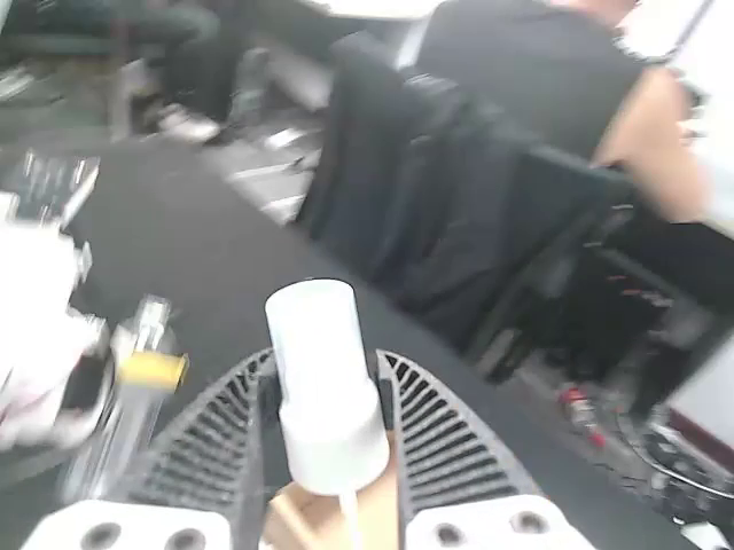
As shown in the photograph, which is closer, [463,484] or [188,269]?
[463,484]

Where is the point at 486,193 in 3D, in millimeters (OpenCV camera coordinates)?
(153, -91, 624)

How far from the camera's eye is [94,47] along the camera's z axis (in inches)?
66.68

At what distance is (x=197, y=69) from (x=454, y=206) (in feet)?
5.08

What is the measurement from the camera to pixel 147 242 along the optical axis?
533mm

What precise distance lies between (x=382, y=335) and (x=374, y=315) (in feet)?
0.09

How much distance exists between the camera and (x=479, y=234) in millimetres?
657

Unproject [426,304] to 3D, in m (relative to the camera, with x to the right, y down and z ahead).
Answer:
(0.094, 0.051, 0.739)

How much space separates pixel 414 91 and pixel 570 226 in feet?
0.82

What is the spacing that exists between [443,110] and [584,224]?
22.0 cm

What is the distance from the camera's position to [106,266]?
49.2cm

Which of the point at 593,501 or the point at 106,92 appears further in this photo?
the point at 106,92

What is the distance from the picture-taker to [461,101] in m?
0.59

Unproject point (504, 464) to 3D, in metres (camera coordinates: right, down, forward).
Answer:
(0.024, 0.033, 0.089)

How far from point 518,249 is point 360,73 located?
0.964 feet

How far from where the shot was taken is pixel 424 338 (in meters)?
0.55

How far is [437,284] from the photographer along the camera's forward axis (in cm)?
71.5

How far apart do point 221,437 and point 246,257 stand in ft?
1.57

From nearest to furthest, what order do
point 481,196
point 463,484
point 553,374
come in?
point 463,484, point 481,196, point 553,374

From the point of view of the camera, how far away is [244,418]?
0.10 meters

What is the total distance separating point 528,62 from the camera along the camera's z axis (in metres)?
0.70

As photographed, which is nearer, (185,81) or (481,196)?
(481,196)

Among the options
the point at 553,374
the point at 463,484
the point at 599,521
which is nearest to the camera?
the point at 463,484
